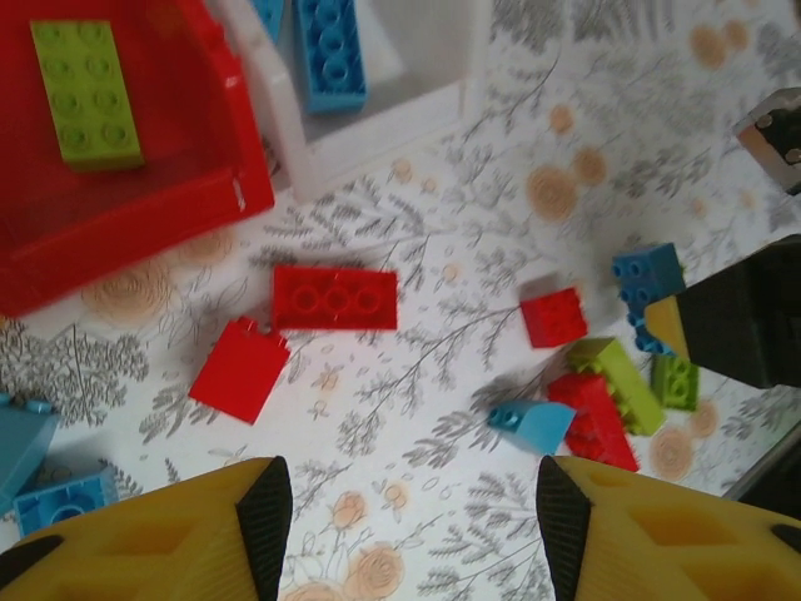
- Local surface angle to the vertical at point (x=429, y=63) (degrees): 1
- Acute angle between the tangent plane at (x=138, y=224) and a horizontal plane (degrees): 46
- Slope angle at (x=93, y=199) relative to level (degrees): 1
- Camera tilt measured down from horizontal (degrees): 69
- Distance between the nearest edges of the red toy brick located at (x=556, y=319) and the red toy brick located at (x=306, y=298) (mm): 89
